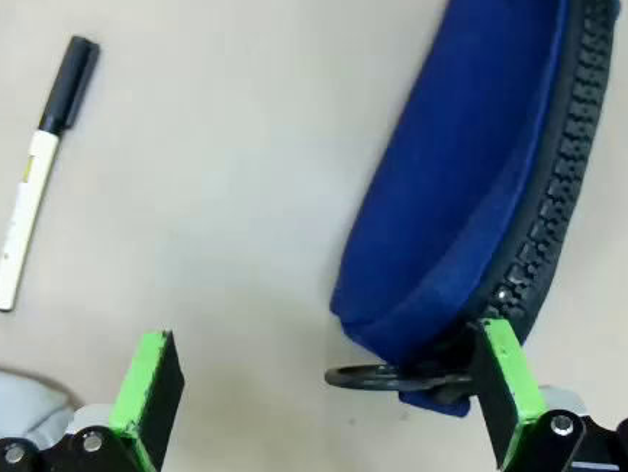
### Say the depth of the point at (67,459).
Close to 0.090 m.

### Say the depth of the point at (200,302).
Close to 0.239 m.

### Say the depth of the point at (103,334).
Close to 0.232 m.

